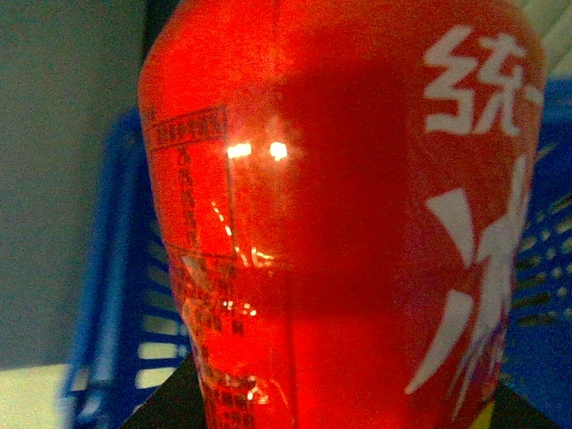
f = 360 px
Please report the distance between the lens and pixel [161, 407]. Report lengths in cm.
7.0

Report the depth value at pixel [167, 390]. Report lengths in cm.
7.5

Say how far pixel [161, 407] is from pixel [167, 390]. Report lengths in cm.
0.5

